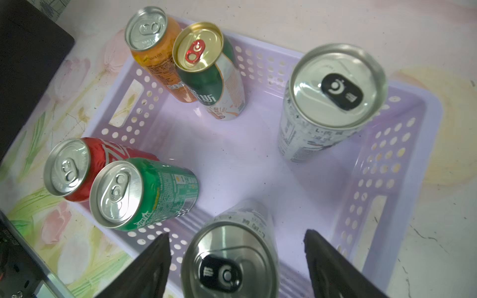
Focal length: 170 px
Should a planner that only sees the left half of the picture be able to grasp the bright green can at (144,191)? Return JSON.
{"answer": "yes"}

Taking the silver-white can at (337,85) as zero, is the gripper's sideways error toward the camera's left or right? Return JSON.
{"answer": "left"}

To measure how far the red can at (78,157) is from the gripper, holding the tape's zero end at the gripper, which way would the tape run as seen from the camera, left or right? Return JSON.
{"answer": "left"}

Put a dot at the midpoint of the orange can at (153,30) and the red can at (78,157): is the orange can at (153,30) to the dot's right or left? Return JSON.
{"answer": "right"}

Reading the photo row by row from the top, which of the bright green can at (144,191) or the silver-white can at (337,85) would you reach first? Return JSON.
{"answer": "the silver-white can"}

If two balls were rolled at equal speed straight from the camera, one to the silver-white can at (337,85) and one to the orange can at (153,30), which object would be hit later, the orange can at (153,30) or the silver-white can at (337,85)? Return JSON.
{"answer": "the orange can"}

